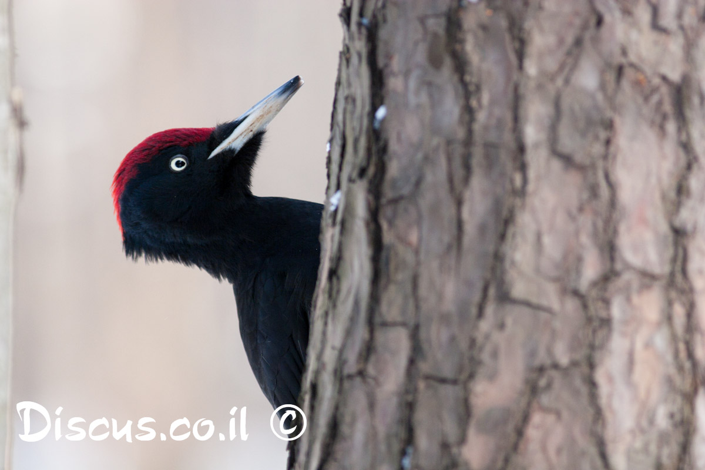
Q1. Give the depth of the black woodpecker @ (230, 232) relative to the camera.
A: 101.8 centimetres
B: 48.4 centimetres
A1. B

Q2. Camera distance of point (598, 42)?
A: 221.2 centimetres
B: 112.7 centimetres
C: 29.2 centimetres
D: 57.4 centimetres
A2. C

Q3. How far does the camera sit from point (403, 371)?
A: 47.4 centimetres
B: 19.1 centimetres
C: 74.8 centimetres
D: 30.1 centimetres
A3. D

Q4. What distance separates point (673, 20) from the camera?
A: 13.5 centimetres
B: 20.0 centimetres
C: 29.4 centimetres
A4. C

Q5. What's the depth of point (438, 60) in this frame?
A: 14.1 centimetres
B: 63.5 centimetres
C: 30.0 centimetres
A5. C

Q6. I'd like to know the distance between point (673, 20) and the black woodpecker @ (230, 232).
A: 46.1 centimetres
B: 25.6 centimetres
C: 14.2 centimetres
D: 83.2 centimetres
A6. B

